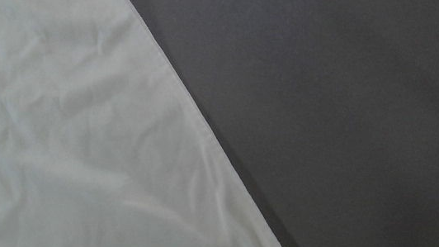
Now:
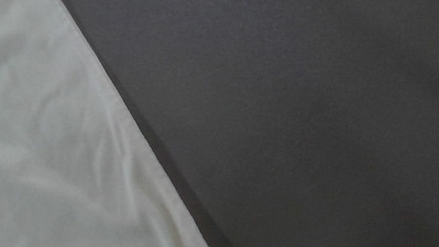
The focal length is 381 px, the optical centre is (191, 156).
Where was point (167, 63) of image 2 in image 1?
[257, 104]
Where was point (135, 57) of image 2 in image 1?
[227, 98]
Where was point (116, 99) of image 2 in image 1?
[210, 135]
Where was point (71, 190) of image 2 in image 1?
[168, 214]
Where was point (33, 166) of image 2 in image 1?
[133, 191]
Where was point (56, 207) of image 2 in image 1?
[154, 228]
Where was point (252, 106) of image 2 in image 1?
[337, 146]
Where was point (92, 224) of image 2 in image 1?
[186, 244]
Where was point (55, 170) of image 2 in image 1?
[154, 196]
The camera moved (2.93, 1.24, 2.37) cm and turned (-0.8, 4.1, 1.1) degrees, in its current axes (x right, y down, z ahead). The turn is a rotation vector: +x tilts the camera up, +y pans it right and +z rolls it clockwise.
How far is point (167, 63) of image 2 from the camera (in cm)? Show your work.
Match in image 1: (257, 104)
Lens distortion: small
With the camera's turn undone = (257, 104) rotated by (0.8, -4.1, -1.1) degrees = (228, 98)
Shift in x = 228 − 167 = 61 px
Pixels from centre = 228 − 191 = 37 px
Depth = (focal length × move right − pixels from centre × move ahead) ÷ shift = (381 × 2.93 − 37 × 2.37) ÷ 61 = (1116.33 − 87.69) ÷ 61 = 1028.64 ÷ 61 = 16.9 cm
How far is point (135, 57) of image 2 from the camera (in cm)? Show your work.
Match in image 1: (227, 98)
Lens distortion: small
With the camera's turn undone = (227, 98) rotated by (0.8, -4.1, -1.1) degrees = (199, 92)
Shift in x = 199 − 135 = 64 px
Pixels from centre = 199 − 191 = 8 px
Depth = (focal length × move right − pixels from centre × move ahead) ÷ shift = (381 × 2.93 − 8 × 2.37) ÷ 64 = (1116.33 − 18.96) ÷ 64 = 1097.37 ÷ 64 = 17.1 cm
